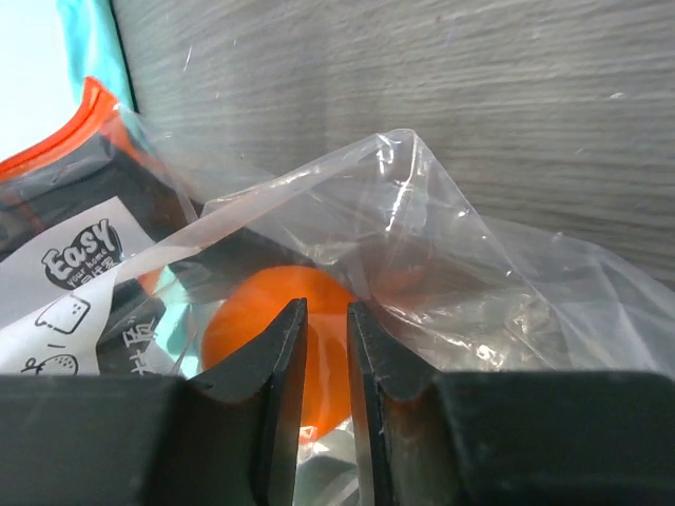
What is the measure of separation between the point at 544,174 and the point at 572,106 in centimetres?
2.0

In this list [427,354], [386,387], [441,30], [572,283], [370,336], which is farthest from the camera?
[427,354]

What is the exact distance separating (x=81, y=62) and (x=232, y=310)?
1.389 ft

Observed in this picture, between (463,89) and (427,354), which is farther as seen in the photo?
(427,354)

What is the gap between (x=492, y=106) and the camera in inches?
5.40

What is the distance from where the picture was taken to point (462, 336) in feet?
0.528

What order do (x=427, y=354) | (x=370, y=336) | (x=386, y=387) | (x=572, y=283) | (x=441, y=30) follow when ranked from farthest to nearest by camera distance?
(x=427, y=354) → (x=441, y=30) → (x=572, y=283) → (x=370, y=336) → (x=386, y=387)

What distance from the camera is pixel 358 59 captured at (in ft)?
0.596

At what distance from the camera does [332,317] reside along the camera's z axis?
0.171 metres

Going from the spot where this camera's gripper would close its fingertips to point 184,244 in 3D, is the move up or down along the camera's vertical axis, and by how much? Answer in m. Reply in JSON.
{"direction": "up", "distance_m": 0.024}

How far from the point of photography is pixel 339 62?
0.629ft

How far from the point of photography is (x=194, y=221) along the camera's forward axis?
0.650 ft

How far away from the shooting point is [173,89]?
35.8 cm

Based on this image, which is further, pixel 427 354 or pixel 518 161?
pixel 427 354

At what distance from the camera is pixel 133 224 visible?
0.189m

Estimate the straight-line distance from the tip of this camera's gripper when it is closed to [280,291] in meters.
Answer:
0.036

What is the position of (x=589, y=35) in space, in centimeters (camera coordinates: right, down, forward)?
(7.1, -6.1, 11.2)

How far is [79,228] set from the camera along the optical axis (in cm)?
17.3

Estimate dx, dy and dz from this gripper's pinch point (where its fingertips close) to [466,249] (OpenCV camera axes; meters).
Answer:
(0.052, -0.021, 0.004)

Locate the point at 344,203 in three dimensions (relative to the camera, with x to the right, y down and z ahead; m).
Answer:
(0.006, -0.025, 0.193)

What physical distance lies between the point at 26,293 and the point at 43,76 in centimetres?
41.5

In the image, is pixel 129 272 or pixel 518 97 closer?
pixel 518 97

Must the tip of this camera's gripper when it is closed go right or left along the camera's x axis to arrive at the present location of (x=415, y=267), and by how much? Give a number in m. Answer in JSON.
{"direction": "right", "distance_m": 0.036}

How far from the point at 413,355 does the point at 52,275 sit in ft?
0.496

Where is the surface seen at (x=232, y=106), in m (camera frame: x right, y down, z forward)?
(-0.067, -0.102, 0.279)

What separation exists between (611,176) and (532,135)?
0.026m

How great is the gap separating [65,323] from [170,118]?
289 millimetres
